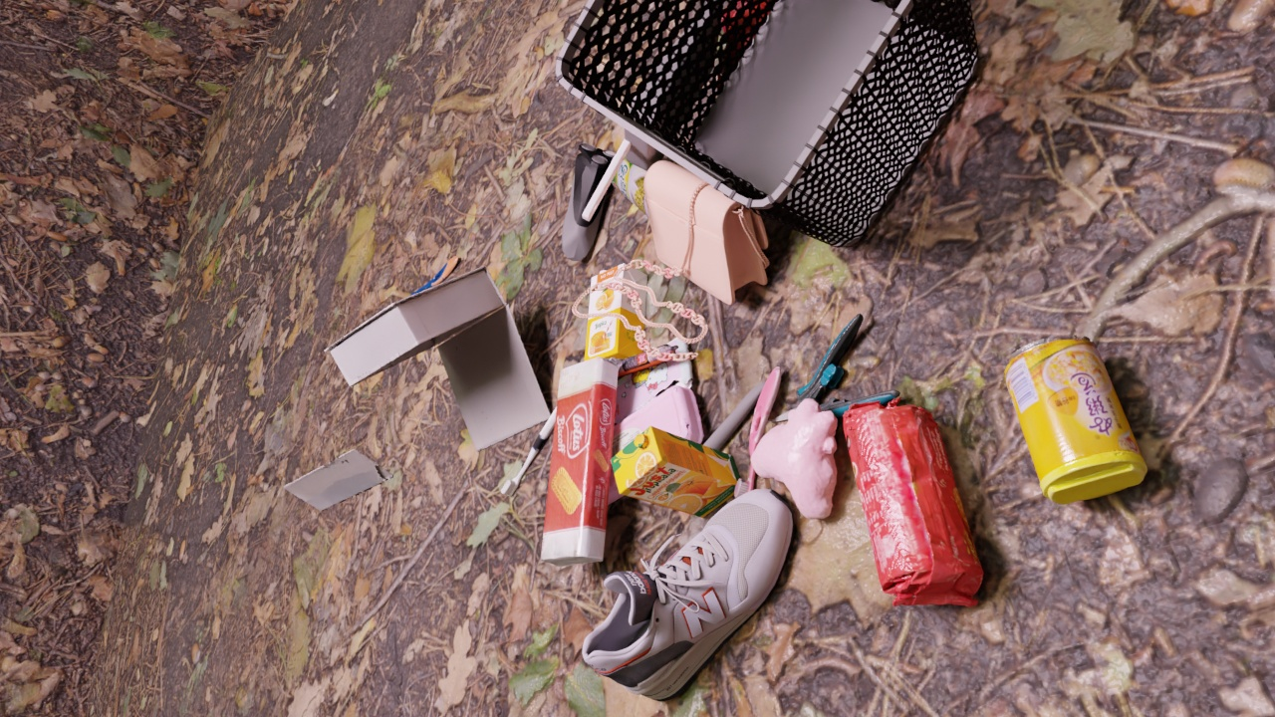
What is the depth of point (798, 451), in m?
0.788
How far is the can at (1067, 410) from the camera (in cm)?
64.5
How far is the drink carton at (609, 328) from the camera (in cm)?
109.1
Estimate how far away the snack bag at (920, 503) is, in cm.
71.3
